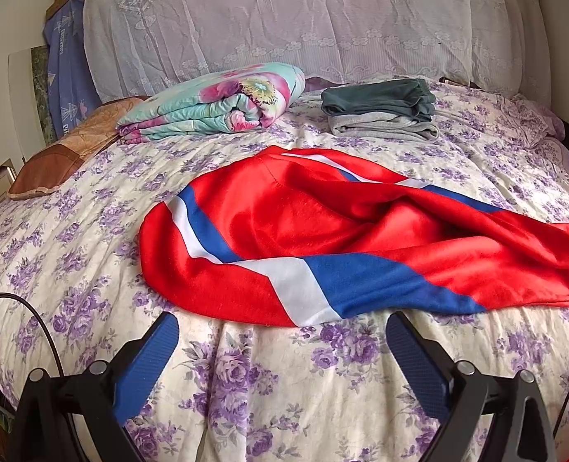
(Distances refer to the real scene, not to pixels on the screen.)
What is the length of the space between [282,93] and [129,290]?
1.725 ft

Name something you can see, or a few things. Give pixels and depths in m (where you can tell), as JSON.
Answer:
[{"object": "bed", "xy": [284, 407], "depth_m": 0.121}, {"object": "rolled floral quilt", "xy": [210, 106], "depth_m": 0.489}, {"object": "brown pillow", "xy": [65, 159]}]

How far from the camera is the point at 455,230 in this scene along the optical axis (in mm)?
201

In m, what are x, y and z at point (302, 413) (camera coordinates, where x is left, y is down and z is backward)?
(-0.011, 0.104, -0.117)

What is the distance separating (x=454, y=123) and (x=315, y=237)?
606 mm

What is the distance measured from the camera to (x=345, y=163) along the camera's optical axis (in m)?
0.32

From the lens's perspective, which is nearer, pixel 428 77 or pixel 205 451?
pixel 205 451

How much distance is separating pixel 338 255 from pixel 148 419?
0.17m

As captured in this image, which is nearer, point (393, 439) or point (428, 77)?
point (393, 439)

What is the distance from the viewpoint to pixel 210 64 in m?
0.76

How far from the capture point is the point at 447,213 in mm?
199

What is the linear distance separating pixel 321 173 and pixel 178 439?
0.27 m

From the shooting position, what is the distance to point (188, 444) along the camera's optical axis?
3.88 inches

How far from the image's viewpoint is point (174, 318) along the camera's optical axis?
103mm

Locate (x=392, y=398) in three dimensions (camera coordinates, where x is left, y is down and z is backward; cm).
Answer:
(-6.4, 9.8, -11.6)

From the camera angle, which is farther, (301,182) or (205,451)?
(301,182)

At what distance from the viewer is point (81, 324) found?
5.89 inches

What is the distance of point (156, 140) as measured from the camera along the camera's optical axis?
53.3 centimetres
